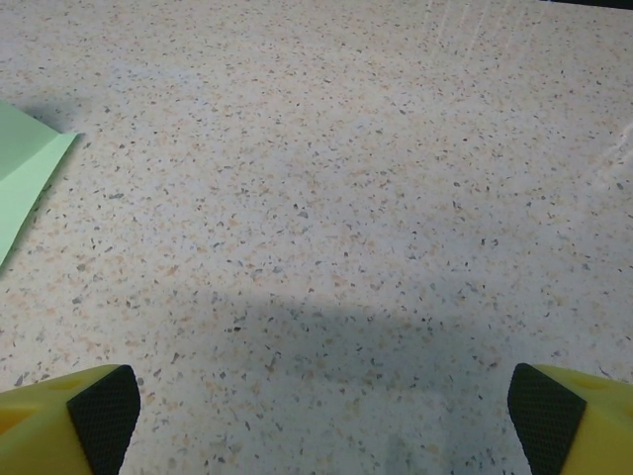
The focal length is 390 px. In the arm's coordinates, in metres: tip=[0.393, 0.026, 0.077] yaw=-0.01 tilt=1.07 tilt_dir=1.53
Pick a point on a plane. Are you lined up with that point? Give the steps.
Plane: at (25, 162)
Spot straight below the gripper: (314, 432)
Error right in the image ~ -0.164 m
Error up in the image ~ 0.138 m
Image right, in the arm's axes = (cos(yaw), sin(yaw)) = (cos(-0.01), sin(-0.01)) = (1.000, -0.010)
Image up, in the arm's axes = (-sin(yaw), cos(yaw)) = (0.010, 1.000)
Move = error right * image right + error up * image up = -0.164 * (1.000, -0.010) + 0.138 * (0.010, 1.000) = (-0.163, 0.140) m
New position = tip + move = (0.393, 0.026) + (-0.163, 0.140) = (0.230, 0.166) m
Distance to move = sqrt((-0.163)**2 + 0.140**2) = 0.215 m
Lined up (within 0.02 m)? 0.215 >= 0.02, so no
